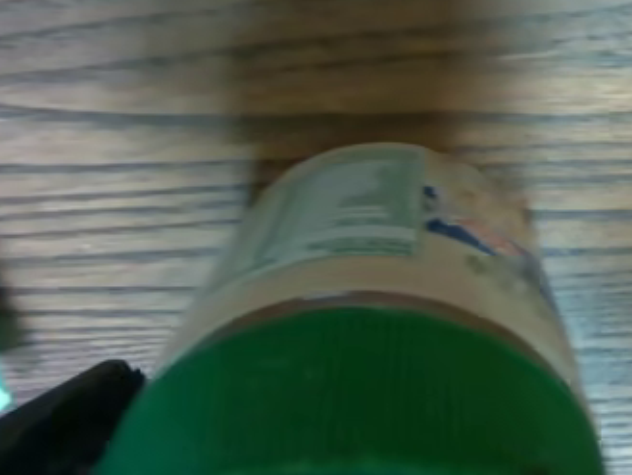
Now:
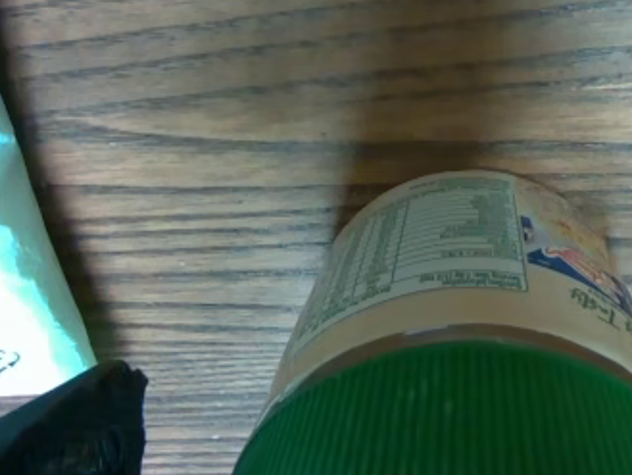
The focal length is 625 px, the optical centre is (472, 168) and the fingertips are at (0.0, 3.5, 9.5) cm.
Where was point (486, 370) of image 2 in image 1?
[356, 336]
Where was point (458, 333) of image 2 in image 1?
[337, 301]
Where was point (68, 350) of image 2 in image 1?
out of view
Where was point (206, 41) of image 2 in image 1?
[98, 9]
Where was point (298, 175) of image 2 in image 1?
[207, 151]
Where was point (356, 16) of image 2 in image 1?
out of view
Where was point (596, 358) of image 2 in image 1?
[483, 324]
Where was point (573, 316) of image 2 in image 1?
[464, 282]
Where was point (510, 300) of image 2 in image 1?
[397, 267]
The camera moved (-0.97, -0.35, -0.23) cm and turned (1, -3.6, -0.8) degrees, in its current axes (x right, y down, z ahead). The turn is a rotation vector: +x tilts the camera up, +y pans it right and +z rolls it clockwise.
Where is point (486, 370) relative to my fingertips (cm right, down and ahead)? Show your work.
Match in image 1: (356, 336)
Lens distortion: small
Without the rotation = (356, 336) rotated by (-1, 3.6, 0.8) degrees = (393, 345)
Disparity in x = 393 - 486 = -93 px
Pixels from centre = 393 - 472 = -79 px
Depth = (focal length * move right - pixels from centre * move ahead) / disparity = (625 * (-0.97) - (-79) * (-0.23)) / (-93) = (-606.25 - 18.17) / (-93) = -624.42 / (-93) = 6.7 cm
Right of the camera = (x - centre x) * depth / focal length = (486 - 472) * 6.7 / 625 = 0.2 cm
Down from the camera = (y - centre y) * depth / focal length = (370 - 168) * 6.7 / 625 = 2.2 cm
Offset = (right, down, depth) - fingertips = (0.2, 2.2, 6.7) - (0.0, 3.5, 9.5) = (0.2, -1.3, -2.8) cm
Would closing now pinch that exact spot? no
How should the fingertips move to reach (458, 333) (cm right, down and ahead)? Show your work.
Match in image 1: (337, 301)
Lens distortion: small
Without the rotation = (337, 301) rotated by (-1, 3.6, 0.8) degrees = (375, 309)
Disparity in x = 375 - 458 = -83 px
Pixels from centre = 375 - 472 = -97 px
Depth = (focal length * move right - pixels from centre * move ahead) / disparity = (625 * (-0.97) - (-97) * (-0.23)) / (-83) = (-606.25 - 22.31) / (-83) = -628.56 / (-83) = 7.6 cm
Right of the camera = (x - centre x) * depth / focal length = (458 - 472) * 7.6 / 625 = -0.2 cm
Down from the camera = (y - centre y) * depth / focal length = (333 - 168) * 7.6 / 625 = 2.0 cm
Offset = (right, down, depth) - fingertips = (-0.2, 2.0, 7.6) - (0.0, 3.5, 9.5) = (-0.2, -1.5, -1.9) cm
Would closing now pinch that exact spot? no
